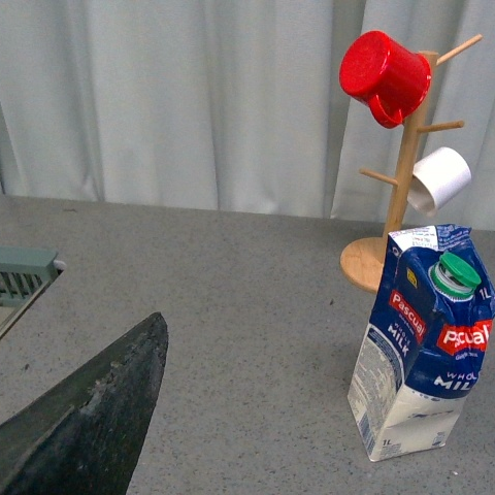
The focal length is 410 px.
in-plane offset from the gripper axis to the red cup at 386,76: Right: 7.6 centimeters, up: 1.7 centimeters.
the red cup at 386,76 forward offset from the fingertips along the gripper's axis: 34.9 centimeters.
